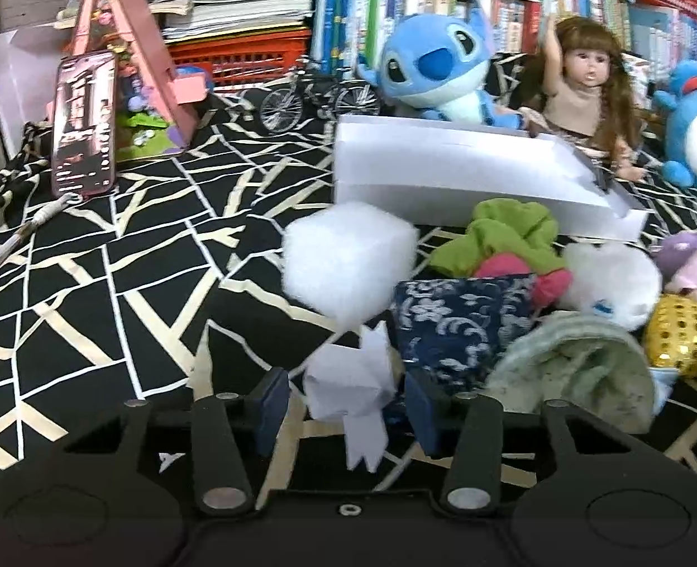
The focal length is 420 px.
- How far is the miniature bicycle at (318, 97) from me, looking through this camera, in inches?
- Roughly 21.6 inches.
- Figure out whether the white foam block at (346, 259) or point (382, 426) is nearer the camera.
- Looks like point (382, 426).
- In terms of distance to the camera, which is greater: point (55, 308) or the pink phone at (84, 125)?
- The pink phone at (84, 125), I'd say.
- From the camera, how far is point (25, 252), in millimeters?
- Close to 288 millimeters.
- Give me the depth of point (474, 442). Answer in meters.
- 0.076 meters from the camera.
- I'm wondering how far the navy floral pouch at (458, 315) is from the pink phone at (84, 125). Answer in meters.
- Looks like 0.429 meters.
